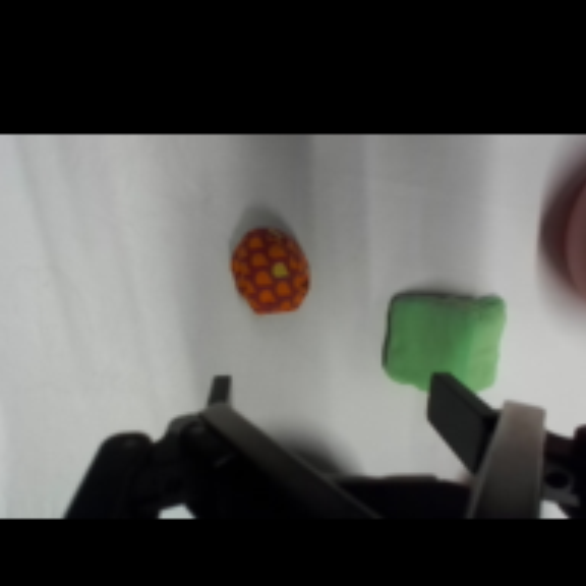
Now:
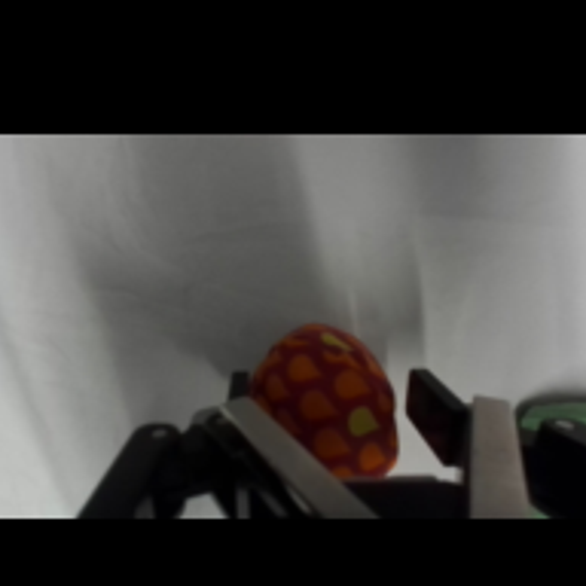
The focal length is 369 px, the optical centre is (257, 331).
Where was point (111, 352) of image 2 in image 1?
[161, 232]
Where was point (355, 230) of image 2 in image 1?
[301, 177]
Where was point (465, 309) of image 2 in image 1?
[362, 232]
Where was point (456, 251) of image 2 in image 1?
[359, 196]
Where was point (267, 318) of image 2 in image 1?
[247, 223]
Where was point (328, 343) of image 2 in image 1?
[270, 232]
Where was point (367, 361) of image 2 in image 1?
[288, 243]
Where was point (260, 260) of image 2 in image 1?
[246, 190]
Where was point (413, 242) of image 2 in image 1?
[334, 188]
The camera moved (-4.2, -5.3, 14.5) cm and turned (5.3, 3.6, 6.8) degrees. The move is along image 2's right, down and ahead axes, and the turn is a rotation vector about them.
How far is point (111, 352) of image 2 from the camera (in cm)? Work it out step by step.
In image 1: (161, 232)
Lens distortion: small
Corrected for the turn = (161, 232) rotated by (-5.3, -3.6, -6.8) degrees = (129, 280)
Parallax in y = 280 - 352 = -72 px
Pixels from centre = 280 - 331 = -51 px
Depth = (focal length × move down - pixels from centre × move ahead) / parallax = (369 × (-5.3) - (-51) × 14.5) / (-72) = (-1955.7 - (-739.5)) / (-72) = -1216.2 / (-72) = 16.9 cm
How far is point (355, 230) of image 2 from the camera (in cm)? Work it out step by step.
In image 1: (301, 177)
Lens distortion: small
Corrected for the turn = (301, 177) rotated by (-5.3, -3.6, -6.8) degrees = (261, 214)
Parallax in x = 261 - 355 = -94 px
Pixels from centre = 261 - 257 = 4 px
Depth = (focal length × move right - pixels from centre × move ahead) / parallax = (369 × (-4.2) - 4 × 14.5) / (-94) = (-1549.8 - 58) / (-94) = -1607.8 / (-94) = 17.1 cm
